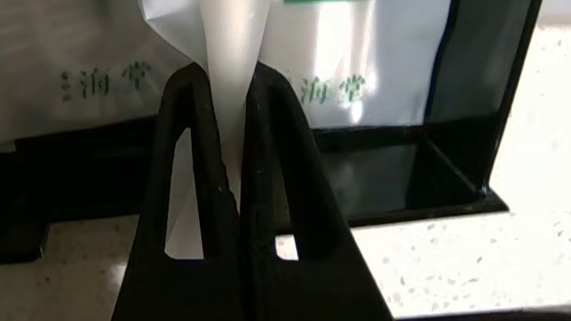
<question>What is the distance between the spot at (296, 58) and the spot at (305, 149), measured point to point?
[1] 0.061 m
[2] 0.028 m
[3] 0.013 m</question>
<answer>1</answer>
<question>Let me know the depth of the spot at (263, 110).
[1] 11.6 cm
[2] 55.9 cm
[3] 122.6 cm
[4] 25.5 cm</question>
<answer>1</answer>
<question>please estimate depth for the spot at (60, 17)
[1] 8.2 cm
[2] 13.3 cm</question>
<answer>2</answer>
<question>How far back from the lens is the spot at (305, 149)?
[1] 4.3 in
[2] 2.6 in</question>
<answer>1</answer>
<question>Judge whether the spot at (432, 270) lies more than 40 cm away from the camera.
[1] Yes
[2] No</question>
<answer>2</answer>
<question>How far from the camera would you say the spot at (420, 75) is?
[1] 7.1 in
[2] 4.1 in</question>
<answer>1</answer>
